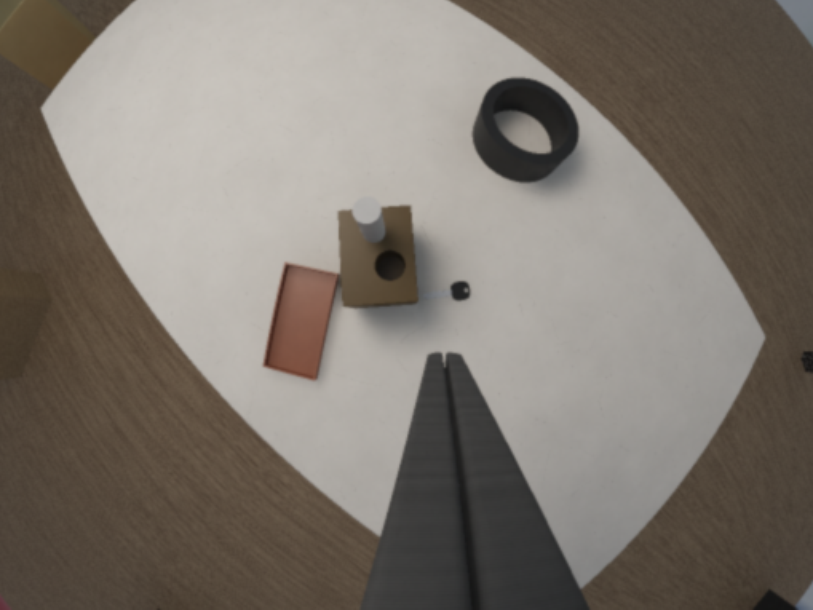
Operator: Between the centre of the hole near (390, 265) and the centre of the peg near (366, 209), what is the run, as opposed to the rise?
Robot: 1.1 in
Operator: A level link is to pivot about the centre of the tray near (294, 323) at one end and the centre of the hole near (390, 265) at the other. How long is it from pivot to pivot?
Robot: 3.8 in
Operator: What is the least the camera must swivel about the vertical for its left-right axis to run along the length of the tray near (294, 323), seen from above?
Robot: 77 degrees
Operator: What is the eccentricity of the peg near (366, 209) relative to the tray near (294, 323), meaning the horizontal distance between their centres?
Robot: 4.0 in
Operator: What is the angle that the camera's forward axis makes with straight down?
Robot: 2 degrees
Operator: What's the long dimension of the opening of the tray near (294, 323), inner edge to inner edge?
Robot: 3.8 in
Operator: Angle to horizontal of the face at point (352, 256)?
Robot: 0 degrees
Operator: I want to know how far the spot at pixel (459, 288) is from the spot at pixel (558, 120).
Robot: 7.9 in
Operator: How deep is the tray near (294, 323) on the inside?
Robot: 0.4 in
